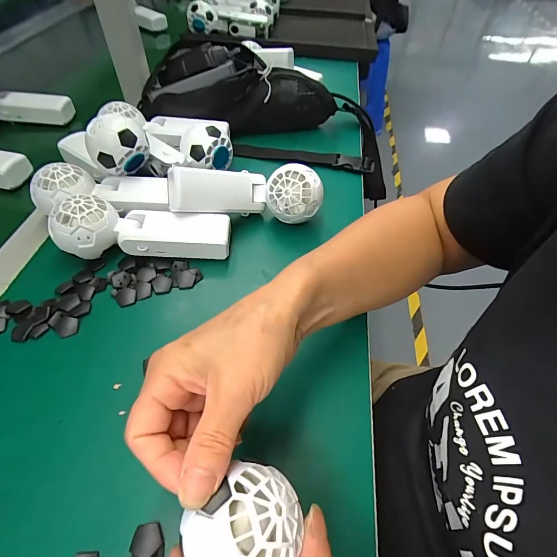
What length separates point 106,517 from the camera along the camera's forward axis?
22.2 cm

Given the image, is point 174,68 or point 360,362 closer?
point 360,362

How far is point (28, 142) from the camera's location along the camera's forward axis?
0.534 meters

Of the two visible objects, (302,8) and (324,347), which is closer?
(324,347)

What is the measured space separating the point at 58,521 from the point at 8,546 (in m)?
0.028

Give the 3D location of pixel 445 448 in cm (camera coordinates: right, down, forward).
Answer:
(9.0, 9.2, 18.3)

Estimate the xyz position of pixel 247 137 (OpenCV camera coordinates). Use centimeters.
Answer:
(-4.6, -21.1, 50.6)

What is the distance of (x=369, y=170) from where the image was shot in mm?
465

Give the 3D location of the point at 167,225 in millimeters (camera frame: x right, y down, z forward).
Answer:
(-112, -53, 342)

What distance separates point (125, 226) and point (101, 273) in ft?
0.178

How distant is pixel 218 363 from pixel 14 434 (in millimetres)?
193

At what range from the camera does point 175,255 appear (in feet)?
1.139

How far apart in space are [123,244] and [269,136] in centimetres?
29.6

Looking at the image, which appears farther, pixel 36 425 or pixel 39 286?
pixel 39 286

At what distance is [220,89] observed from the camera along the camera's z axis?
1.513ft

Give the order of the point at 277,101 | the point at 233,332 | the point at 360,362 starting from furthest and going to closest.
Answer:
the point at 277,101
the point at 360,362
the point at 233,332

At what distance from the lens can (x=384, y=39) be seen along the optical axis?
184.6 cm

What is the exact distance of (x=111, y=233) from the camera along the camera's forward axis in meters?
0.335

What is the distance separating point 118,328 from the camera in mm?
303

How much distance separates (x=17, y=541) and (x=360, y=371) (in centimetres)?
25.3

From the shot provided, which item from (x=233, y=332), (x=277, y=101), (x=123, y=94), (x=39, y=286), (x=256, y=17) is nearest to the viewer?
(x=233, y=332)

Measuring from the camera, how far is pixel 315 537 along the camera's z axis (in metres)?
0.176

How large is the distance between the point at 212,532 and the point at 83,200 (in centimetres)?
29.6
